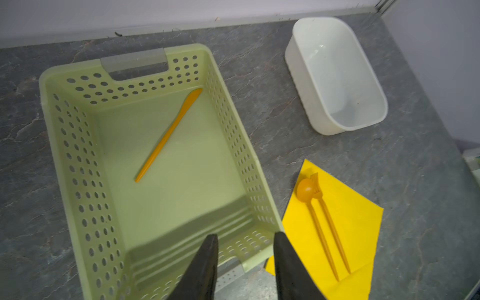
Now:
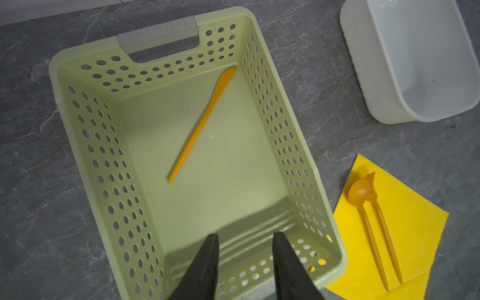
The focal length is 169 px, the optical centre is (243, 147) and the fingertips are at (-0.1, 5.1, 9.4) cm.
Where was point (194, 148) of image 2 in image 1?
[162, 153]
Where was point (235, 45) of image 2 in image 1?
[199, 71]
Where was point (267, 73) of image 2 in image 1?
[221, 91]
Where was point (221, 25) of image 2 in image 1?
[185, 56]
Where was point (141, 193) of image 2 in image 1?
[109, 192]
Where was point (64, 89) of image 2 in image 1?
[50, 96]
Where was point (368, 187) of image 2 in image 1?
[313, 186]
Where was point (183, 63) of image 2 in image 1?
[155, 83]
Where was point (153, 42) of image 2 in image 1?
[130, 65]
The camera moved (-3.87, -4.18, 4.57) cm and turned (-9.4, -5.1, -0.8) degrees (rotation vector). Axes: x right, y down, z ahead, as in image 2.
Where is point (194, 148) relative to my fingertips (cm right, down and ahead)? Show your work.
In image 1: (162, 153)
Lens distortion: small
With the camera's turn undone = (162, 153) rotated by (9.4, 5.1, 0.8) degrees = (179, 124)
Shift in y = 124 - 148 = -24 px
Pixels from centre = 124 - 147 = -23 px
Depth = (focal length × move down - pixels from centre × move ahead) / shift = (169 × (-4.18) - (-23) × 4.57) / (-24) = (-706.42 - (-105.11)) / (-24) = -601.31 / (-24) = 25.1 cm
Right of the camera = (x - centre x) × depth / focal length = (194 - 243) × 25.1 / 169 = -7.3 cm
Down from the camera = (y - centre y) × depth / focal length = (148 - 147) × 25.1 / 169 = 0.1 cm
Offset = (right, down, depth) - fingertips = (-7.3, 0.1, 25.1) - (-0.1, 5.1, 9.4) = (-7.2, -5.0, 15.7) cm
If I closed now, would that point be between the fingertips? no
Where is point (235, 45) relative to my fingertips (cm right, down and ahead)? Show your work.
In image 1: (199, 71)
Lens distortion: small
With the camera's turn undone = (199, 71) rotated by (9.4, 5.1, 0.8) degrees = (213, 36)
Shift in x = 213 - 235 = -22 px
Pixels from centre = 213 - 243 = -30 px
Depth = (focal length × move right - pixels from centre × move ahead) / shift = (169 × (-3.87) - (-30) × 4.57) / (-22) = (-654.03 - (-137.1)) / (-22) = -516.93 / (-22) = 23.5 cm
Right of the camera ≈ -1.0 cm
Down from the camera ≈ -13.3 cm
Offset = (right, down, depth) - fingertips = (-1.0, -13.3, 23.5) - (-0.1, 5.1, 9.4) = (-0.9, -18.4, 14.1) cm
If I closed now, would that point be between the fingertips? no
